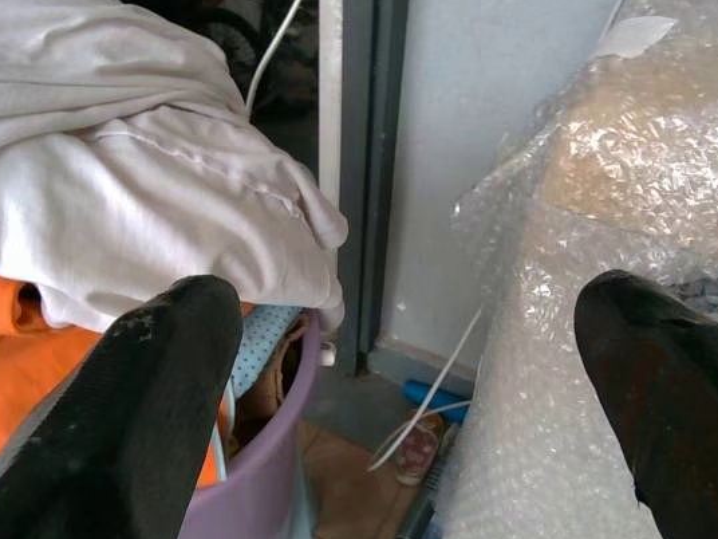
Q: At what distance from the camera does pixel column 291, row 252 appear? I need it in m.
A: 0.339 m
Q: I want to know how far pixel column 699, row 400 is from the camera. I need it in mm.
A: 66 mm
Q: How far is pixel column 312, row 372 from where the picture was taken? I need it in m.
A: 0.403 m
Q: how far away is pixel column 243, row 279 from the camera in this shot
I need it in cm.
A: 30.0 cm
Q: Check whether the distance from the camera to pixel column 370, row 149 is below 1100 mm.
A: Yes
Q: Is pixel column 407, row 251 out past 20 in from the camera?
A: Yes
